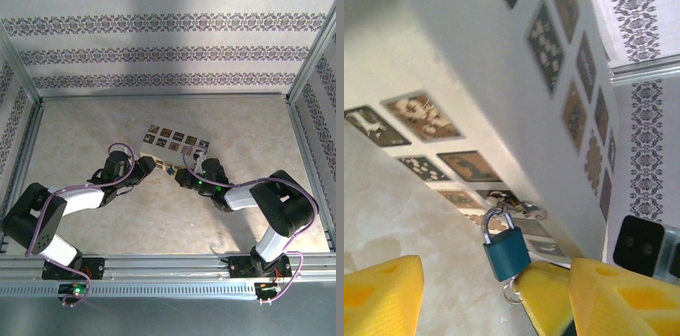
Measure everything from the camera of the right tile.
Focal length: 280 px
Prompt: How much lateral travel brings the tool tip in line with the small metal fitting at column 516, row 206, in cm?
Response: It's 1.1 centimetres right.

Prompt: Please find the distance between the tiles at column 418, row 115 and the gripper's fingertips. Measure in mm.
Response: Roughly 67 millimetres.

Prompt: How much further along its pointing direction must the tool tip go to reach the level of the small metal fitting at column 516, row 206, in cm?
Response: Looks like 6.2 centimetres.

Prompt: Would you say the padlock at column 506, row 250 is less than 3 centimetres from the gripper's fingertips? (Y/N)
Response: N

